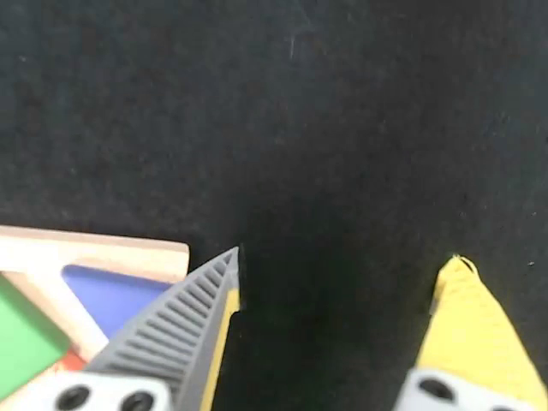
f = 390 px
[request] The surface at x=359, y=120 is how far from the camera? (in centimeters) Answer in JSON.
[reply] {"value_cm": 12.3}
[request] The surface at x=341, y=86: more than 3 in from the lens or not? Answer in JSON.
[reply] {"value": true}
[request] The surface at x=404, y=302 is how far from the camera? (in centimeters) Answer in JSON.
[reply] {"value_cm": 14.2}
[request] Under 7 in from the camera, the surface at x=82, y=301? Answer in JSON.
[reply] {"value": true}
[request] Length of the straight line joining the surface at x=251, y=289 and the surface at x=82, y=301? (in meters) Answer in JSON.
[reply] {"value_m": 0.050}
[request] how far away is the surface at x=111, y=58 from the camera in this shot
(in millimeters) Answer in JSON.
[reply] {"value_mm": 104}
